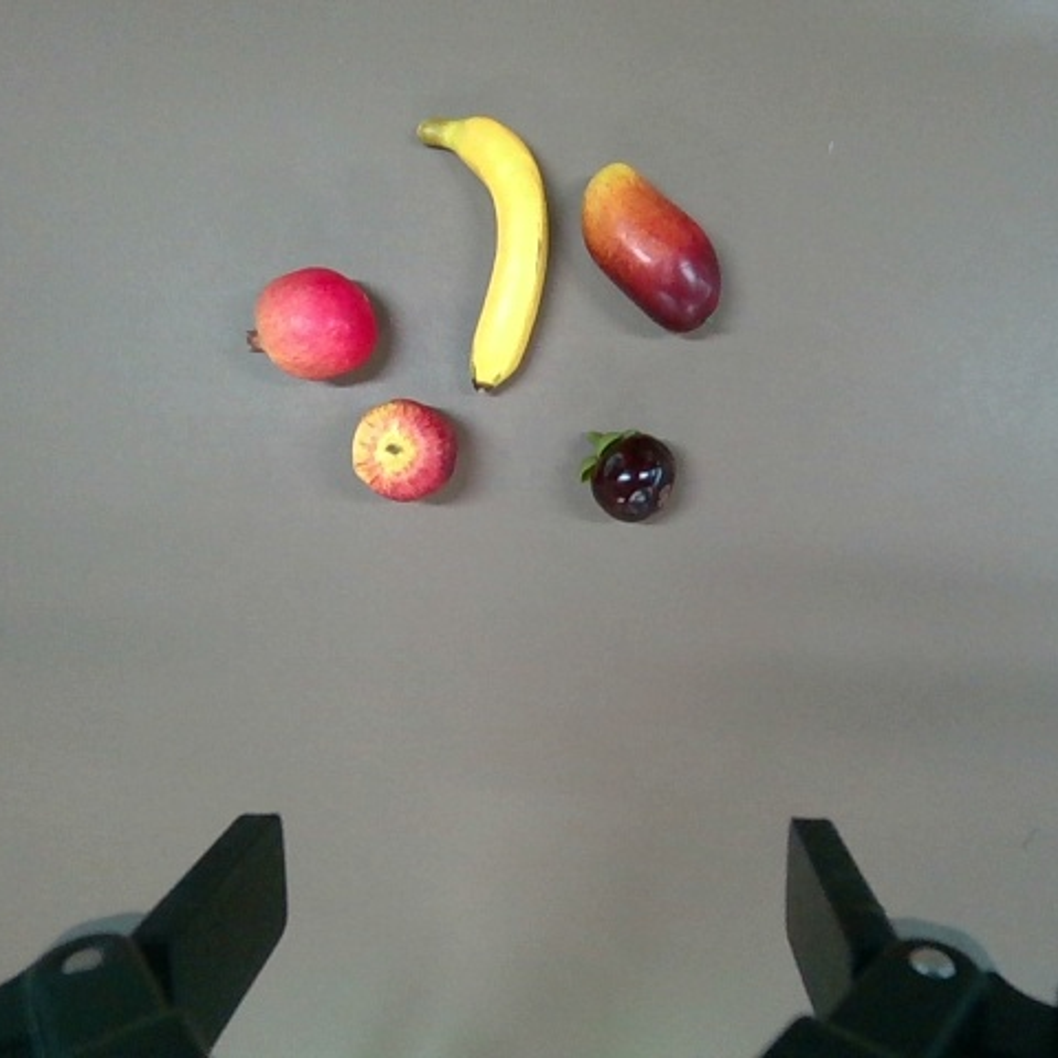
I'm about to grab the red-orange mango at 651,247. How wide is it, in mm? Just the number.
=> 62
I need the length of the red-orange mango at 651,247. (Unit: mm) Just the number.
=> 116
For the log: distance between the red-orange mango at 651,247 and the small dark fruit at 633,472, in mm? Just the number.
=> 145
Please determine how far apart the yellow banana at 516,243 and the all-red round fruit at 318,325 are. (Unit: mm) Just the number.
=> 141
